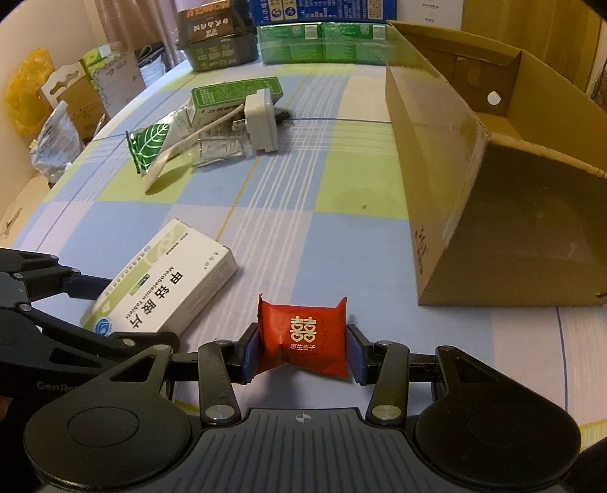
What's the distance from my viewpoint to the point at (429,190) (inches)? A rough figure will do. 6 inches
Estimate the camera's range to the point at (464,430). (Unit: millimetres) 46 millimetres
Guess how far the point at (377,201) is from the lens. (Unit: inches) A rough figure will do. 10 inches
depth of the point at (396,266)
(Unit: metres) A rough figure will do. 0.21 metres
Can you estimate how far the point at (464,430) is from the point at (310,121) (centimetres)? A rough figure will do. 37 centimetres
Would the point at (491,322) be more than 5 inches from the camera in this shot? Yep
